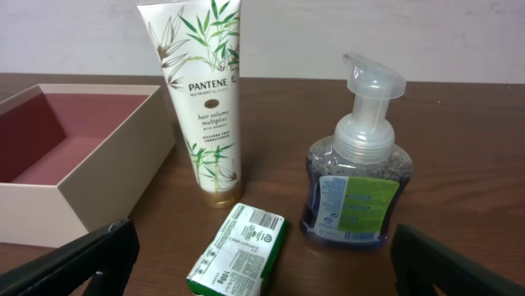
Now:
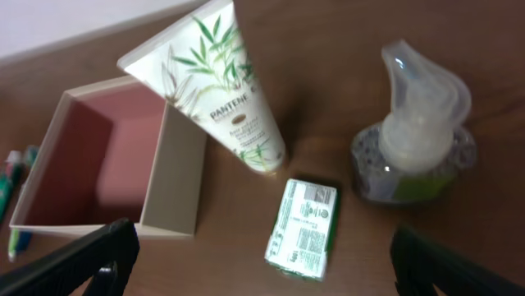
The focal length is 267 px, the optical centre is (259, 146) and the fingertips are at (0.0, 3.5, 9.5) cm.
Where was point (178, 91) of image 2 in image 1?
[171, 48]
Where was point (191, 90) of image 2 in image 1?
[182, 53]
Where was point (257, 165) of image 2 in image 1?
[210, 179]
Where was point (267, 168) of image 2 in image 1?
[217, 188]
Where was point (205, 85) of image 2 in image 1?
[196, 55]
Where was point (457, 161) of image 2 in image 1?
[398, 170]
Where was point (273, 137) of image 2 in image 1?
[234, 148]
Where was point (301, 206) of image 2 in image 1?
[244, 228]
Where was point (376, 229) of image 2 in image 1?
[319, 271]
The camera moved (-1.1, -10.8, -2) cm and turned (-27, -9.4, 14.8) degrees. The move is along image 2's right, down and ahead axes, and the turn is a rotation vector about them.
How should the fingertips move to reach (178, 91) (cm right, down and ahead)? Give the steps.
Match in image 1: (171, 48)
Lens distortion: small
Corrected for the turn = (171, 48) rotated by (27, 9.4, -14.8) degrees = (151, -95)
Disparity in y = -95 - 91 = -186 px
Pixels from centre = -95 - 146 = -241 px
Depth = (focal length * move down - pixels from centre * move ahead) / disparity = (267 * (-10.8) - (-241) * (-2)) / (-186) = (-2883.6 - 482) / (-186) = -3365.6 / (-186) = 18.1 cm
Right of the camera = (x - centre x) * depth / focal length = (178 - 259) * 18.1 / 267 = -5.5 cm
Down from the camera = (y - centre y) * depth / focal length = (91 - 146) * 18.1 / 267 = -3.7 cm
From the fingertips = (right, down, depth) - fingertips = (-5.5, -3.7, 18.1) - (0.0, 3.5, 9.5) = (-5.5, -7.2, 8.6) cm
Would the fingertips close on that exact spot? no
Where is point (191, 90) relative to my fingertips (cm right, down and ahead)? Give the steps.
Match in image 1: (182, 53)
Lens distortion: small
Corrected for the turn = (182, 53) rotated by (27, 9.4, -14.8) degrees = (166, -92)
Disparity in y = -92 - 90 = -182 px
Pixels from centre = -92 - 146 = -238 px
Depth = (focal length * move down - pixels from centre * move ahead) / disparity = (267 * (-10.8) - (-238) * (-2)) / (-182) = (-2883.6 - 476) / (-182) = -3359.6 / (-182) = 18.5 cm
Right of the camera = (x - centre x) * depth / focal length = (191 - 259) * 18.5 / 267 = -4.7 cm
Down from the camera = (y - centre y) * depth / focal length = (90 - 146) * 18.5 / 267 = -3.9 cm
From the fingertips = (right, down, depth) - fingertips = (-4.7, -3.9, 18.5) - (0.0, 3.5, 9.5) = (-4.7, -7.4, 9.0) cm
Would the fingertips close on that exact spot? no
